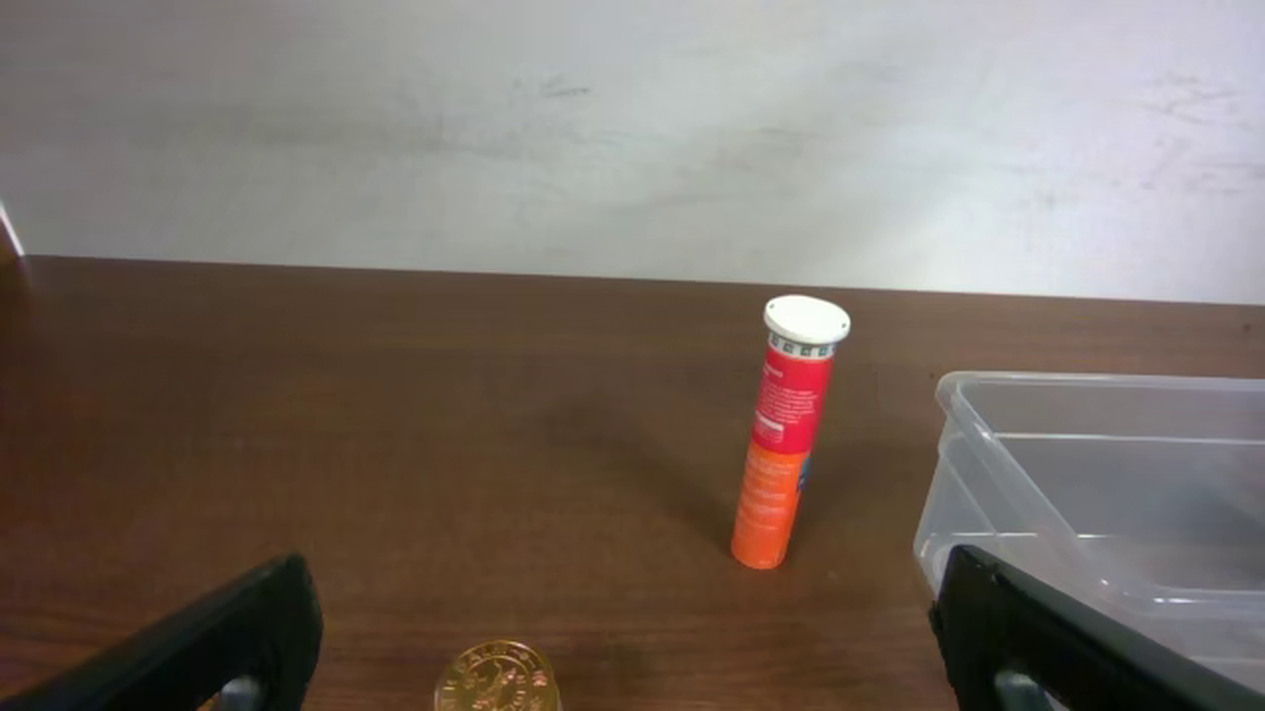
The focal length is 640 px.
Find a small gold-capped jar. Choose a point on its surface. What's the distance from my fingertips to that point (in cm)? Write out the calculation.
Where the fingertips would meet: at (627, 583), depth ≈ 9.5 cm
Small gold-capped jar: at (499, 680), depth ≈ 20.6 cm
Ahead = object depth − fingertip depth = 20.6 − 9.5 = 11.1 cm
Right of the fingertips ≈ -4.3 cm
Down from the fingertips ≈ 7.1 cm
Total distance = √(ahead² + right² + down²) = √(11.1² + (-4.3)² + 7.1²) = 13.9 cm
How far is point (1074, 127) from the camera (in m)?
0.566
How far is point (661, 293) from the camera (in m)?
0.603
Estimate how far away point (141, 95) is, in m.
0.544
